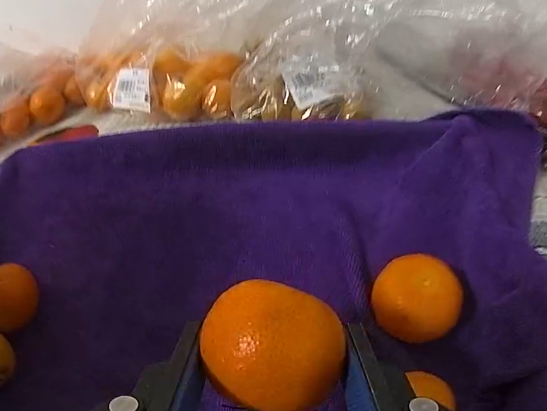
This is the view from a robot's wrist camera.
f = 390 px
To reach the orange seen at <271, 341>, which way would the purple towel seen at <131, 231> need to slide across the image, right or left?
right
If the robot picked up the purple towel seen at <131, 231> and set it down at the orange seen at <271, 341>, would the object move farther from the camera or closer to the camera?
closer
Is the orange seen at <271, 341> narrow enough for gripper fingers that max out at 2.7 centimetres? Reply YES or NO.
NO
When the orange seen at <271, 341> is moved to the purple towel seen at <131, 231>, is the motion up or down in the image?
up
